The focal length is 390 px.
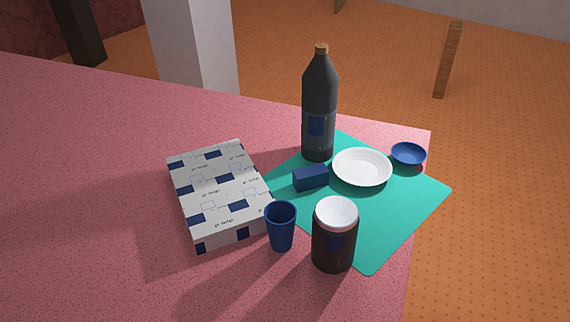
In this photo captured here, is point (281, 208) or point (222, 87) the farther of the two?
point (222, 87)

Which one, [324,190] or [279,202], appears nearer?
[279,202]

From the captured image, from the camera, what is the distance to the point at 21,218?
91.6 cm

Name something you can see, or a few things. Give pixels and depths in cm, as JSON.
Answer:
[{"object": "cup", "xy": [280, 231], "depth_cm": 76.8}, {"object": "bowl", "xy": [409, 153], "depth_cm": 105.9}, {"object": "plate", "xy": [361, 166], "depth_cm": 102.5}, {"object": "block", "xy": [310, 177], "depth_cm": 94.1}]

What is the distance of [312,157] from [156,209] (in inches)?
16.30

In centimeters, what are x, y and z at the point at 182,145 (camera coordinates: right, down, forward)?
(-29.3, -4.5, 111.8)

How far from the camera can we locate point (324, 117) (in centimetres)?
95.2

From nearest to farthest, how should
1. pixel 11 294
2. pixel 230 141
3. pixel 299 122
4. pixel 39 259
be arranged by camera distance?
pixel 11 294 < pixel 39 259 < pixel 230 141 < pixel 299 122

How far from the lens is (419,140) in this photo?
1.114 meters

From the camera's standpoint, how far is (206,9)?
1.760 metres

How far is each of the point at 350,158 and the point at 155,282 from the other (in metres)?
0.565

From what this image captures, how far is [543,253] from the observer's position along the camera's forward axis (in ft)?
5.194

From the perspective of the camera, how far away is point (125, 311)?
73.3 cm

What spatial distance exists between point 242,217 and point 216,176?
0.151m

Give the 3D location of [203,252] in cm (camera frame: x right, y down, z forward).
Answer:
(-17.3, 19.4, 82.7)

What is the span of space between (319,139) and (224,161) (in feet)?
0.805

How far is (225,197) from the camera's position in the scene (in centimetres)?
88.2

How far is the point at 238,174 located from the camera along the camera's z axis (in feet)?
3.083
